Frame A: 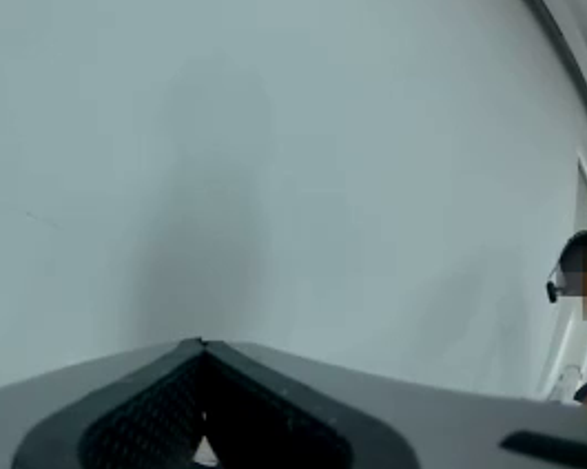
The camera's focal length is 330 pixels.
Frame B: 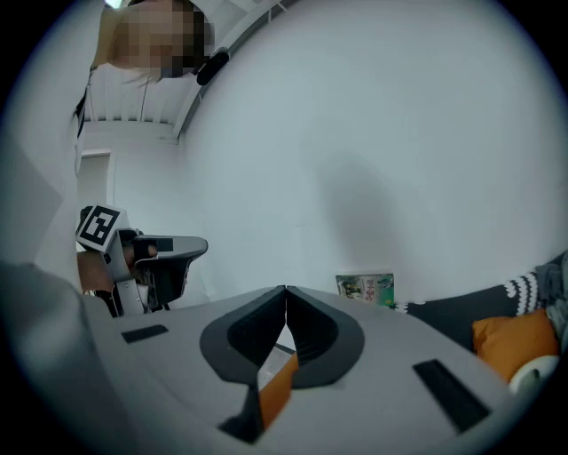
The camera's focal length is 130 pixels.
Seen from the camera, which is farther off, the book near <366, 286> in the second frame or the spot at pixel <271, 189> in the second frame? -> spot at pixel <271, 189> in the second frame
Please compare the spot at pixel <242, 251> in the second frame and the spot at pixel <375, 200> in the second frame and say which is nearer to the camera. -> spot at pixel <375, 200> in the second frame
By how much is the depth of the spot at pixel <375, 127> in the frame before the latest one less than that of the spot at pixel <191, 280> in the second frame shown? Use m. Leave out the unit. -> 0.67
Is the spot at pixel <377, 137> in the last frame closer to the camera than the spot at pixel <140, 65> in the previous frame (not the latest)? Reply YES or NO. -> YES
